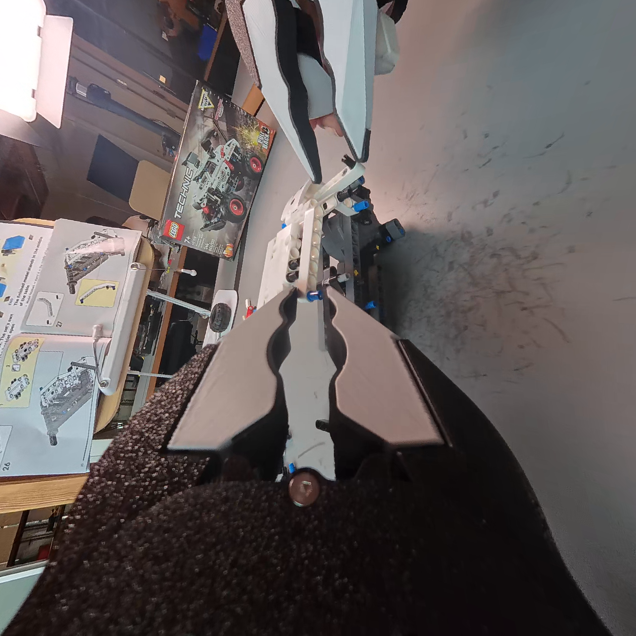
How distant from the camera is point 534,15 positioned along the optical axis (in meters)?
0.161

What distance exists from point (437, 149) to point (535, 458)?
20.5cm

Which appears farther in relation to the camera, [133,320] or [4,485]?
[4,485]

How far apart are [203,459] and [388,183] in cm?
24.7

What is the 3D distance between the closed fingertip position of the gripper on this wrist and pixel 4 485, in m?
2.682

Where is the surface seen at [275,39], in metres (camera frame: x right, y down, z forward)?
(-0.024, -0.155, 0.148)

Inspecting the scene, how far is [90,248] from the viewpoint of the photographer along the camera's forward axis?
17.52 inches

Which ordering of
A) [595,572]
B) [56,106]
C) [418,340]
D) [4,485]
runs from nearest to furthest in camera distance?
[595,572]
[418,340]
[56,106]
[4,485]

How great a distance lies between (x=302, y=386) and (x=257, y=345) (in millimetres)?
192

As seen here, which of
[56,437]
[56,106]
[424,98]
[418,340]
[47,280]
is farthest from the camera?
[56,106]

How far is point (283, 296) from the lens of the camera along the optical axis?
124mm

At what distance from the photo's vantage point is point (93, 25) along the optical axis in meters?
3.093

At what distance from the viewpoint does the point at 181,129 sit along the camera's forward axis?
397.6 cm

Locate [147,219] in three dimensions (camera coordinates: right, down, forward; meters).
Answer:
(-1.256, -0.723, 1.963)

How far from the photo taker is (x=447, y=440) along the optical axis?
0.065 meters

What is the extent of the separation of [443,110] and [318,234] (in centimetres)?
15.2

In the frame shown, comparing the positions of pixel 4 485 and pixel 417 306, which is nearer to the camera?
pixel 417 306

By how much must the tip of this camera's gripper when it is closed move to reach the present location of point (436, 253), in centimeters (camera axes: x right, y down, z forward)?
(8.1, -3.0, 2.9)

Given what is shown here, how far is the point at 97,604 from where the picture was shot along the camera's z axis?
3.9 centimetres

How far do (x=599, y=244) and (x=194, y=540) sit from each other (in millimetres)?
176

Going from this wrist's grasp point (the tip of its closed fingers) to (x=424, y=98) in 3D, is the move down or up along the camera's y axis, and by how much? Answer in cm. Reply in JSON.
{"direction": "up", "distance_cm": 16.7}

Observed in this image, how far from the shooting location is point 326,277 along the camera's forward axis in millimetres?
182

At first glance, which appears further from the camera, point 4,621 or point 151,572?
point 4,621

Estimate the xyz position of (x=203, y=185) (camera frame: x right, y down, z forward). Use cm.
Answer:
(-20.8, -24.1, 48.4)

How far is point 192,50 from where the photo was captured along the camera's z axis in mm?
2568

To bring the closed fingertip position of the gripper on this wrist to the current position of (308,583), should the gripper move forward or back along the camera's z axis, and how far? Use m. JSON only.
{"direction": "back", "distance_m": 0.112}

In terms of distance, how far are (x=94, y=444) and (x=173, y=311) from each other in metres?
2.423
